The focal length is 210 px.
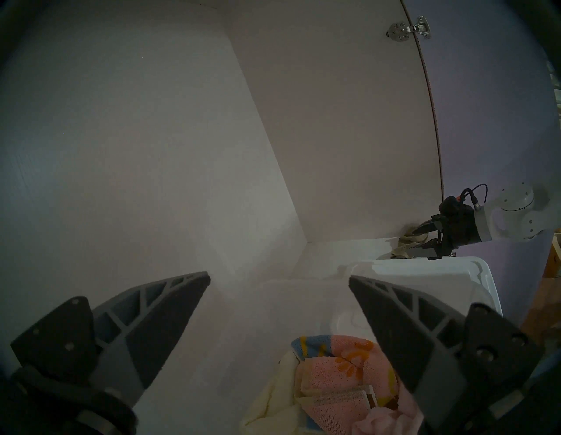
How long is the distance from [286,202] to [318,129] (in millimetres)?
293

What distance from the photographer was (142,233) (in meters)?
0.373

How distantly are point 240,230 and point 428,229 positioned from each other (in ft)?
1.625

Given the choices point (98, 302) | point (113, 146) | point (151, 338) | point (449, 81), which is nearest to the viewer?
point (151, 338)

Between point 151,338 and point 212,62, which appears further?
point 212,62

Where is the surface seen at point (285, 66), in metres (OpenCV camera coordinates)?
(0.020, -0.463, 0.614)

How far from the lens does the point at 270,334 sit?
1.572ft

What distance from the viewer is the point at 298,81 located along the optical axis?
62.6 cm

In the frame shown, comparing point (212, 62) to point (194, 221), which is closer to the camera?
point (194, 221)

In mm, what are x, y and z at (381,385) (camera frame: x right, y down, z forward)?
(179, 296, 322)

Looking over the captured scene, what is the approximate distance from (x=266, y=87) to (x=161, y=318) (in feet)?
2.498

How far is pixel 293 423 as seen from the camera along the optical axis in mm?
311

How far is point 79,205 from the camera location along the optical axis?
0.935 ft

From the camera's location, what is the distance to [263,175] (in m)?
0.720

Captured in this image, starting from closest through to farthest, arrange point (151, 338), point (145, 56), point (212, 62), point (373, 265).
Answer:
point (151, 338)
point (145, 56)
point (212, 62)
point (373, 265)

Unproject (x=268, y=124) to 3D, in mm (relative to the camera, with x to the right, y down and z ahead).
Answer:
(-39, -328, 742)

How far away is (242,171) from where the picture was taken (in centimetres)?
63.3

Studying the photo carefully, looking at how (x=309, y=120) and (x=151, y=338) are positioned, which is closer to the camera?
(x=151, y=338)

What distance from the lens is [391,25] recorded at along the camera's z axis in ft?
1.453

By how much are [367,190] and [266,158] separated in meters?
0.369

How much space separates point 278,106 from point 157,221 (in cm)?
53.3

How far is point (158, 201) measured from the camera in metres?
0.405

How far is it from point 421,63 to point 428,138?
0.675 ft
